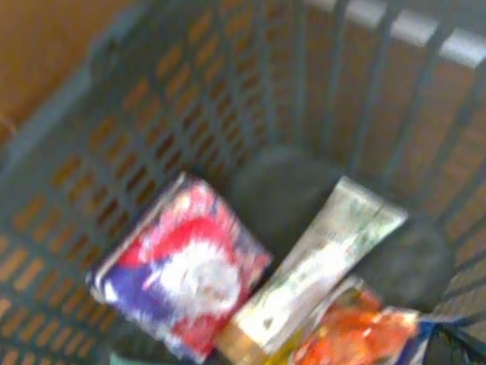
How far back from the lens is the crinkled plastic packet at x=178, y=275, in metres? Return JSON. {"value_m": 0.378}
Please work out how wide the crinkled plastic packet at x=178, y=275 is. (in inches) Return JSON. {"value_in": 4.7}
